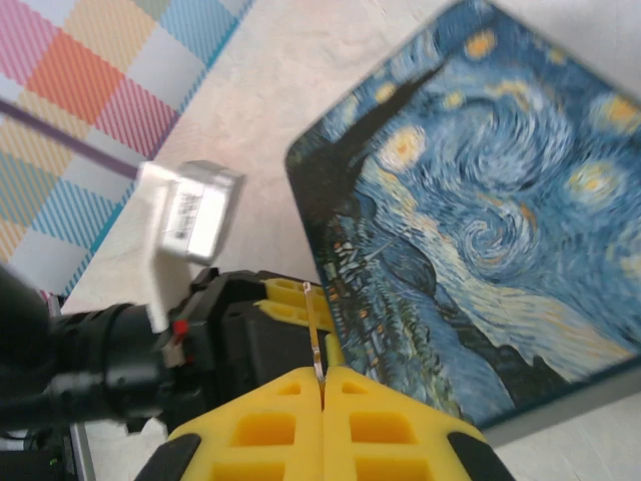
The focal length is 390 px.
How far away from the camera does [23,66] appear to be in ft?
1.623

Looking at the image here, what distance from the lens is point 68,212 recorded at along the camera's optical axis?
23.25 inches

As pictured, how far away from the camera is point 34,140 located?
53.0cm

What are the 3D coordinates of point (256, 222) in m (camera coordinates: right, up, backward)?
(-0.053, 0.017, -0.352)

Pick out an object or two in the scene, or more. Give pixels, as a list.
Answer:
- key (311, 319)

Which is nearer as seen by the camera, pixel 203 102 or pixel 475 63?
pixel 475 63

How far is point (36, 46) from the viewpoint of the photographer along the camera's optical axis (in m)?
0.495

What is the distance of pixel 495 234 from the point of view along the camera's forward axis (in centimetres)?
13.5

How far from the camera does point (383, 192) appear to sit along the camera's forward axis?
17.2cm

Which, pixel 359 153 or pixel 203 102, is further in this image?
pixel 203 102

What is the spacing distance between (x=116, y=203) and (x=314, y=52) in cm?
41.2

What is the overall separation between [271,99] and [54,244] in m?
0.422

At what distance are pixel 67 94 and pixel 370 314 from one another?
571 mm

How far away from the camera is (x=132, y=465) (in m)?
0.331

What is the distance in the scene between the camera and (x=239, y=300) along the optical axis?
0.217 meters

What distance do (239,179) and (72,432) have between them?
0.388 meters

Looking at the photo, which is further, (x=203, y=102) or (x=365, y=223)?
(x=203, y=102)

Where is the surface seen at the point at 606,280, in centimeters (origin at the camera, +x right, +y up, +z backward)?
(8.2, -1.1, -11.0)
